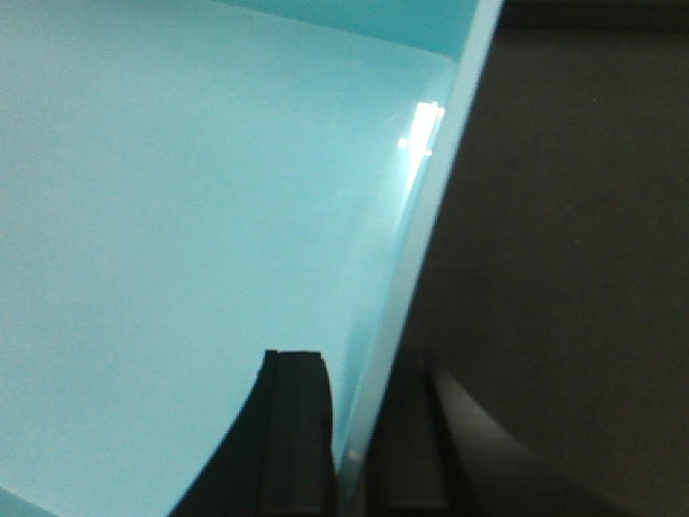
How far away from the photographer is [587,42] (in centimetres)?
73.2

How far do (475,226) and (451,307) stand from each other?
0.360ft

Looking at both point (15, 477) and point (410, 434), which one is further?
point (15, 477)

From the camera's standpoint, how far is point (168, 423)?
19.5 centimetres

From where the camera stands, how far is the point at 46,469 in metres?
0.197

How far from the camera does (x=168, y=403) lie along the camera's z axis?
0.640 feet

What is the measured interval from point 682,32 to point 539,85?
18.2cm

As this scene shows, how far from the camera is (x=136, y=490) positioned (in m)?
0.190

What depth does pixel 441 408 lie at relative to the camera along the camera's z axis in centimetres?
8.8

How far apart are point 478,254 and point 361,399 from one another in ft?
1.618

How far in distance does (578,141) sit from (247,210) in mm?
558

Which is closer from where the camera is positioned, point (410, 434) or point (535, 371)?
point (410, 434)

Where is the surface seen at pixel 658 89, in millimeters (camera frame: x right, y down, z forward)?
(398, -193, 679)

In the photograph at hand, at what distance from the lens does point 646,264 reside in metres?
0.520

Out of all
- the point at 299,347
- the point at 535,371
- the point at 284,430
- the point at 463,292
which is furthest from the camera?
the point at 463,292

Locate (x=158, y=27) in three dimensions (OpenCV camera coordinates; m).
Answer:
(-0.078, -0.090, 0.225)

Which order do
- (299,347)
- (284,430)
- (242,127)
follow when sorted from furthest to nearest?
(242,127) > (299,347) > (284,430)

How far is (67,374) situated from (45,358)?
1.2 cm

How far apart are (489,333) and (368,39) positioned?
36.3cm

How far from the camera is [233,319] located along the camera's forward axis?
0.642 ft

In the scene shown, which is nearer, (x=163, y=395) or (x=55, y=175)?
(x=163, y=395)

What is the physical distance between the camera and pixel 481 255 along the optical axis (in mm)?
563

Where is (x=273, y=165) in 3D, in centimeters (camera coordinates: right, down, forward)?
(-2.7, -2.9, 20.3)
